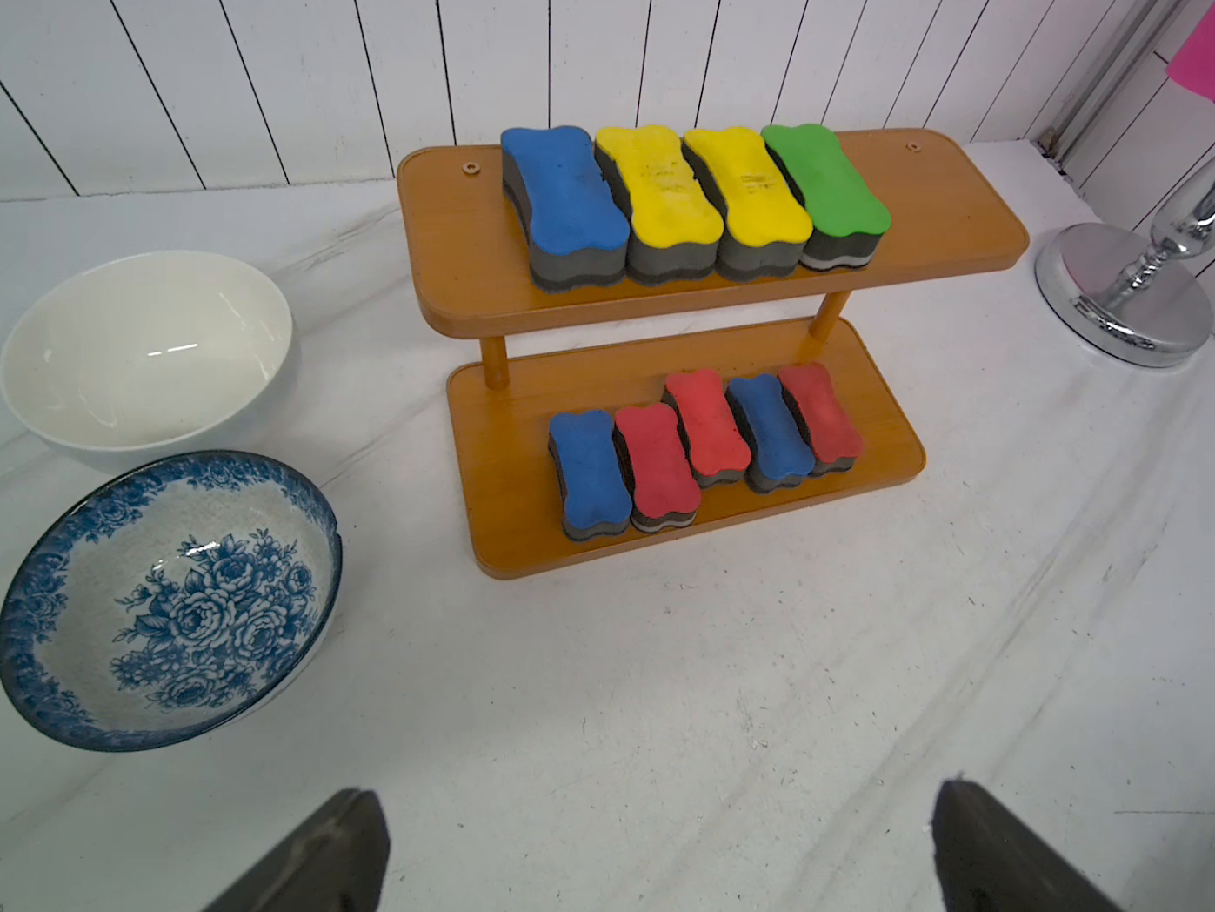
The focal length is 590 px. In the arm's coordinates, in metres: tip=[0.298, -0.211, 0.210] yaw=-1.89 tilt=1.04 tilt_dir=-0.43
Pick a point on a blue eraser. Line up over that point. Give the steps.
Blue eraser: pixel (567, 191)
Spot straight below the gripper: (561, 846)
Gap right in the image ≈ -0.022 m
Gap up in the image ≈ 0.196 m
Image right, in the arm's axes = (cos(yaw), sin(yaw)) = (cos(-1.89), sin(-1.89)) = (-0.314, -0.949)
Image up, in the arm's axes = (-sin(yaw), cos(yaw)) = (0.949, -0.314)
Move = gap right × image right + gap up × image up = -0.022 × (-0.314, -0.949) + 0.196 × (0.949, -0.314) = (0.193, -0.041) m
Target = tip + move = (0.298, -0.211) + (0.193, -0.041) = (0.491, -0.252) m
Distance to move = √(0.193² + (-0.041)²) = 0.197 m
Lined up already (within 0.02 m)? 0.197 ≥ 0.02, so no
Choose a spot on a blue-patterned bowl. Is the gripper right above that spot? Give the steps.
Blue-patterned bowl: pixel (165, 598)
Spot straight below the gripper: (561, 846)
Gap right in the image ≈ -0.190 m
Gap up in the image ≈ 0.092 m
Image right, in the arm's axes = (cos(yaw), sin(yaw)) = (cos(-1.89), sin(-1.89)) = (-0.314, -0.949)
Image up, in the arm's axes = (-sin(yaw), cos(yaw)) = (0.949, -0.314)
Move = gap right × image right + gap up × image up = -0.190 × (-0.314, -0.949) + 0.092 × (0.949, -0.314) = (0.147, 0.151) m
Target = tip + move = (0.298, -0.211) + (0.147, 0.151) = (0.445, -0.060) m
Distance to move = √(0.147² + 0.151²) = 0.211 m
Lined up (within 0.02 m)? 0.211 ≥ 0.02, so no
